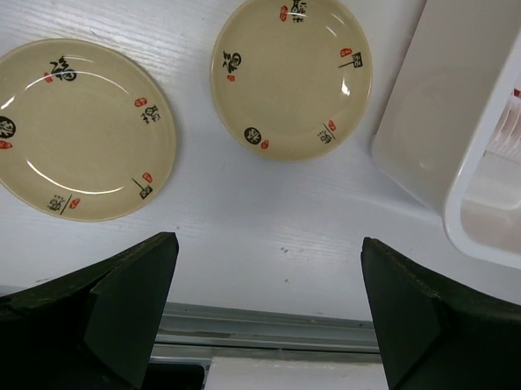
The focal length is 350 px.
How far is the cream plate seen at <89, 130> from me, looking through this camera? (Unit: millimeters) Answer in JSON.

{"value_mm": 296}

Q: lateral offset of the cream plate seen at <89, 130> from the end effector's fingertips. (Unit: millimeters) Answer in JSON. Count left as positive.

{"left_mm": 161}

